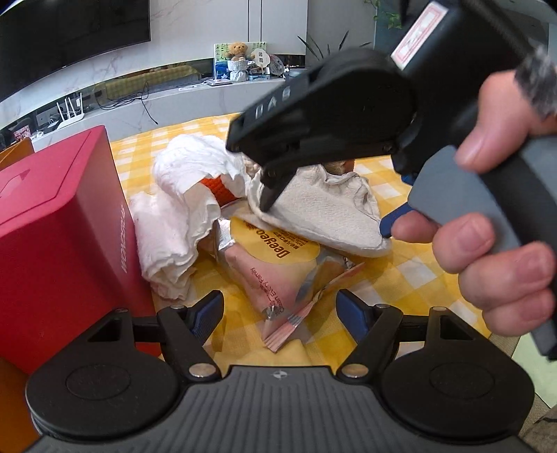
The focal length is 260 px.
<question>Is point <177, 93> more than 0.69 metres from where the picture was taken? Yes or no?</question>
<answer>Yes</answer>
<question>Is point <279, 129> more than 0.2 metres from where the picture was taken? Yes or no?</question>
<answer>No</answer>
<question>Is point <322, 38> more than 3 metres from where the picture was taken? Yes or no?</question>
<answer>No</answer>
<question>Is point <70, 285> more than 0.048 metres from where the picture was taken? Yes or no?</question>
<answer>Yes</answer>
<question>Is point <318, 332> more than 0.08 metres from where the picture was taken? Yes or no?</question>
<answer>Yes</answer>
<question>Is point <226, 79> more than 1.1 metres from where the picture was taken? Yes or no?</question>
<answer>Yes</answer>
